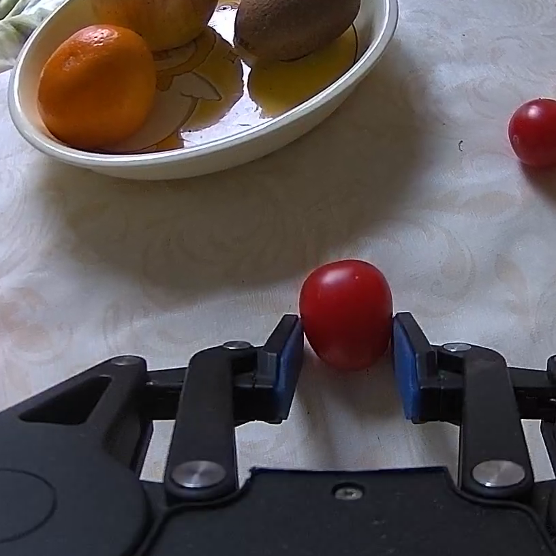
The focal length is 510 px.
[request] Teleop here, how wide is the small red tomato at (347, 309) so I can set the jaws, in mm? Reply in plain English.
[reply] The breadth of the small red tomato at (347, 309) is about 26 millimetres.
[request] What's the z-distance of the small red tomato at (347, 309) from the camera, in mm? Reply in plain English.
[reply] The distance between the lens and the small red tomato at (347, 309) is 139 millimetres.
